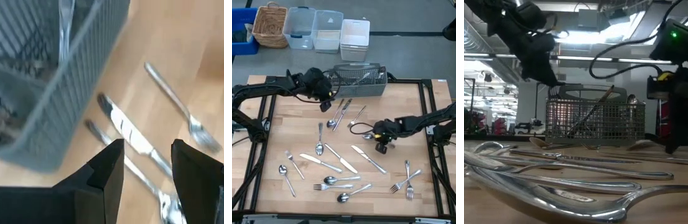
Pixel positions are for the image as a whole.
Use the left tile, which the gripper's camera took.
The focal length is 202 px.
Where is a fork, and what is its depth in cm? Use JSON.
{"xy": [197, 127], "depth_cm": 28.8}
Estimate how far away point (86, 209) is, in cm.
4.2
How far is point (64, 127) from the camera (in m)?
0.213
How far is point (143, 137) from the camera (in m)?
0.276
